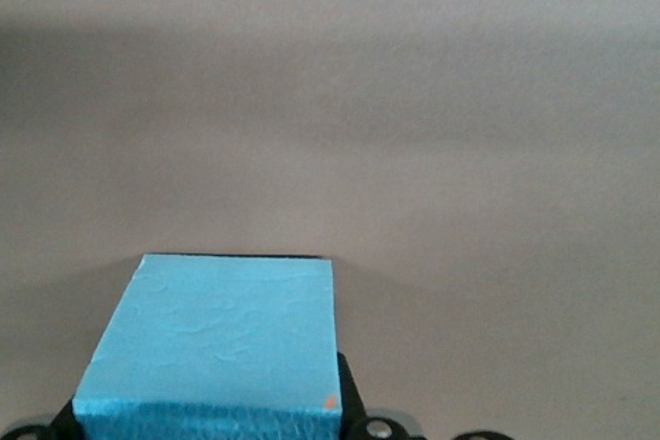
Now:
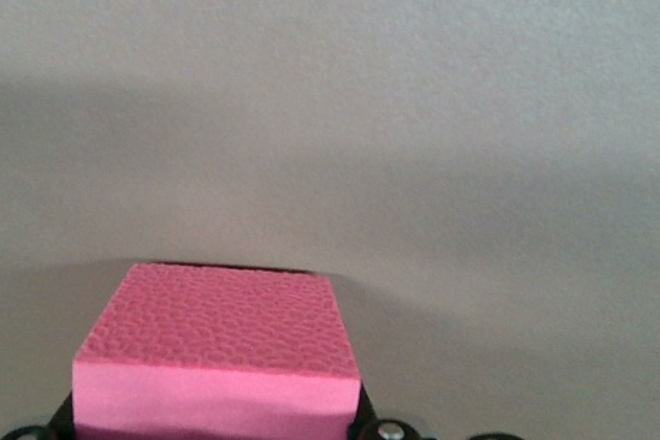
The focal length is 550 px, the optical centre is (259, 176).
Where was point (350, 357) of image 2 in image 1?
moved
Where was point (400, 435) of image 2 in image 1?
on the gripper
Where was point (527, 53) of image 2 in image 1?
out of view
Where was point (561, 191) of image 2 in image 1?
out of view
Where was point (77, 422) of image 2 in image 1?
on the gripper
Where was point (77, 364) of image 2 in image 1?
moved
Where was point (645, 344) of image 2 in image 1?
out of view
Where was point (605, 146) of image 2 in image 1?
out of view
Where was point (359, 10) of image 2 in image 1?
out of view
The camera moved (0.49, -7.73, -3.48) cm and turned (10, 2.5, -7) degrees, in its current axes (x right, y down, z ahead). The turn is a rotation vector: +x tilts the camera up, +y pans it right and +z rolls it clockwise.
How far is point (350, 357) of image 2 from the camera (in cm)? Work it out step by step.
In image 1: it moved, so can't triangulate
Depth by eye ≈ 13.0 cm
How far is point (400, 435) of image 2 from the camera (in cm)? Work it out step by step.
In image 1: it moves with the camera, so can't triangulate
Depth by eye ≈ 11.1 cm
